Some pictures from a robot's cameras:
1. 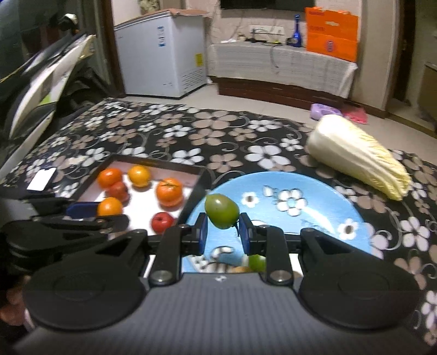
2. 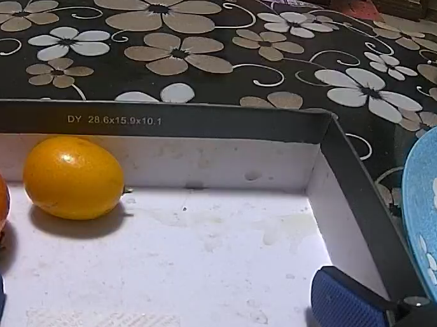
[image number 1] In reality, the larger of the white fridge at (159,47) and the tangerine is the white fridge.
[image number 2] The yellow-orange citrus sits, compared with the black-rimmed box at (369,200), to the left in the photo.
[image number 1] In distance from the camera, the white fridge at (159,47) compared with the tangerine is farther.
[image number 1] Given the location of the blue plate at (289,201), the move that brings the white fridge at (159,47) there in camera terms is 64.1 centimetres to the right, 113.2 centimetres down and 127.9 centimetres back.
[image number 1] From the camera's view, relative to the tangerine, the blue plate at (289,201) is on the right.
